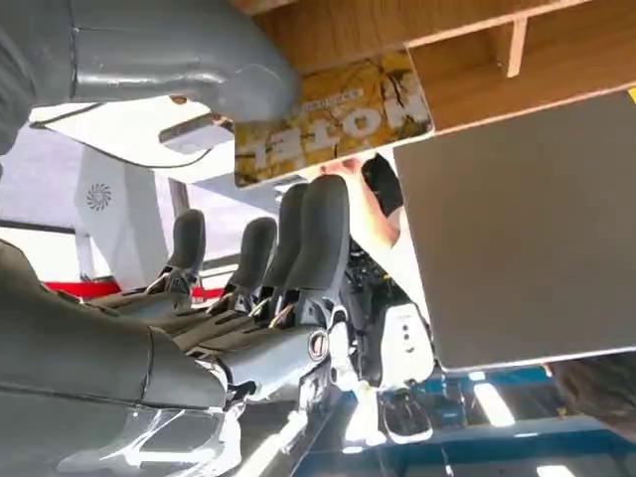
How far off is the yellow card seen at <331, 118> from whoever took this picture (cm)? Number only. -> 12.0
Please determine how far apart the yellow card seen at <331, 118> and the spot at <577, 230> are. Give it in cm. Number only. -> 18.9
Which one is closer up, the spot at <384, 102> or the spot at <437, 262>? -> spot at <384, 102>
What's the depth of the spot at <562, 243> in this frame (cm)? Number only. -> 24.4
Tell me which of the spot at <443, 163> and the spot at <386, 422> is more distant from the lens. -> spot at <386, 422>
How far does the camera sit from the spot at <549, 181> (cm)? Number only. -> 25.8
